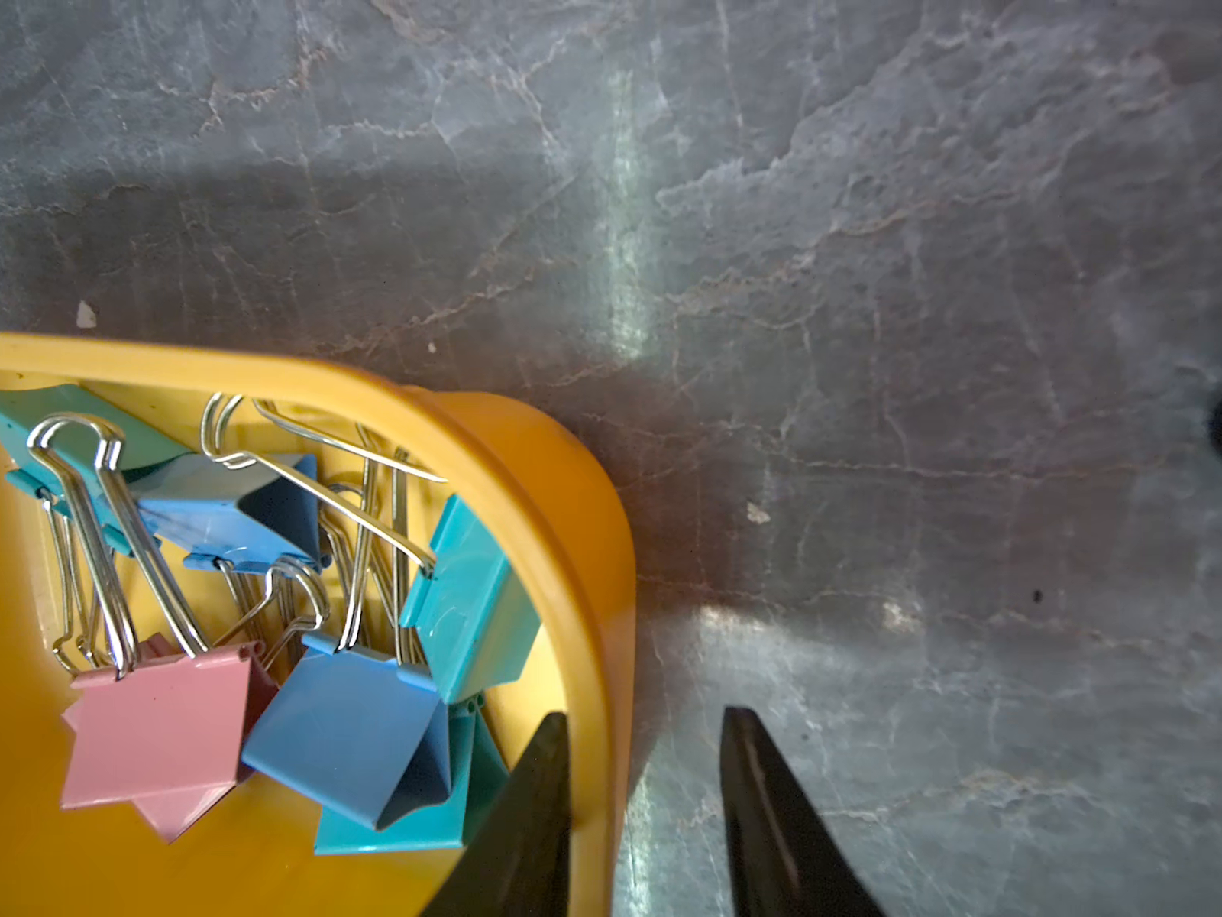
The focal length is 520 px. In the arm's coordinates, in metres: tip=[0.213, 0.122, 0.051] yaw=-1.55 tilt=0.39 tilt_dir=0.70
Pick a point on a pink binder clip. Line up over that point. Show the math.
Pink binder clip: at (165, 714)
Spot straight below the gripper: (645, 745)
Offset right in the picture ≈ -0.134 m
Offset up in the picture ≈ -0.022 m, ignoring height (the point only appears above the landing spot because of the viewpoint)
Picture right, in the arm's axes = (cos(yaw), sin(yaw)) = (cos(-1.55), sin(-1.55)) = (0.021, -1.000)
Picture up, in the arm's axes = (-sin(yaw), cos(yaw)) = (1.000, 0.021)
Move = offset right × picture right + offset up × picture up = -0.134 × (0.021, -1.000) + (-0.022) × (1.000, 0.021) = (-0.025, 0.134) m
Goal = tip + move = (0.213, 0.122) + (-0.025, 0.134) = (0.188, 0.256) m
Length of the move = √((-0.025)² + 0.134²) = 0.136 m
Already lined up (within 0.02 m)? 0.136 ≥ 0.02, so no
